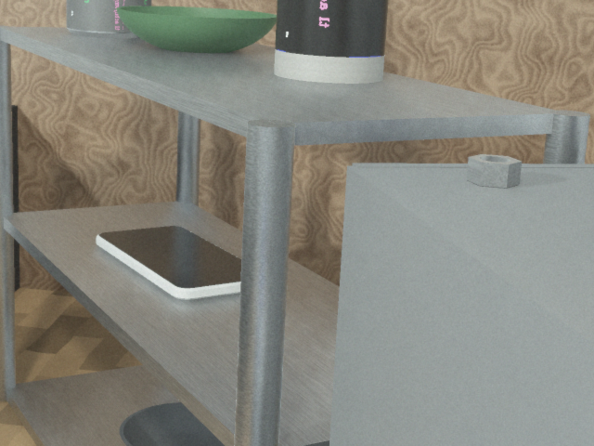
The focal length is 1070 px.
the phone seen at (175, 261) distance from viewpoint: 0.772 m.
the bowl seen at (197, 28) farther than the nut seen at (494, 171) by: 0.276 m.
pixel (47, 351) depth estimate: 1.067 m.
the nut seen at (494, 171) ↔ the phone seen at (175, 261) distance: 0.377 m.
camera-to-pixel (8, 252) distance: 0.913 m.
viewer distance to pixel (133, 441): 0.831 m.
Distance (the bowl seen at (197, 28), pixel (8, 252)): 0.309 m.
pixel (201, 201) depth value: 1.203 m.
